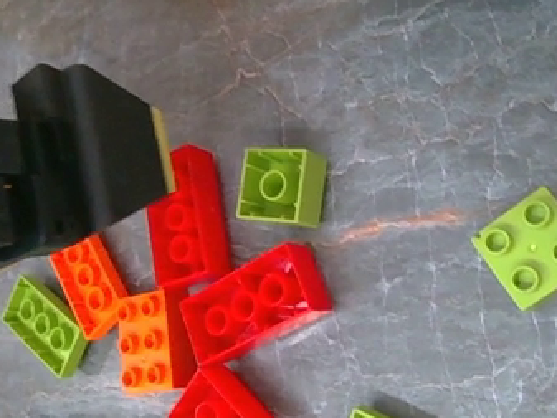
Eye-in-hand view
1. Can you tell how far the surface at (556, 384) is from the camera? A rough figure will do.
The surface at (556, 384) sits about 23 centimeters away.
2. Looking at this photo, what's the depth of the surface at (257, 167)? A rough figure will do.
29 centimeters from the camera.
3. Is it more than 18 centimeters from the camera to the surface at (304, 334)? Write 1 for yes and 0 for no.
1
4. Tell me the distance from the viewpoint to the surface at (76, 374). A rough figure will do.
36 centimeters from the camera.
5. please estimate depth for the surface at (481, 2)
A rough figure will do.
Maybe 27 centimeters.
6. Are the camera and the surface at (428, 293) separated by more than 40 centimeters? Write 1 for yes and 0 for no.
0
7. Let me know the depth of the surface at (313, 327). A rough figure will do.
The camera is 28 centimeters from the surface at (313, 327).
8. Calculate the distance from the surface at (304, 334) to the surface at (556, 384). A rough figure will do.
It's about 10 centimeters.
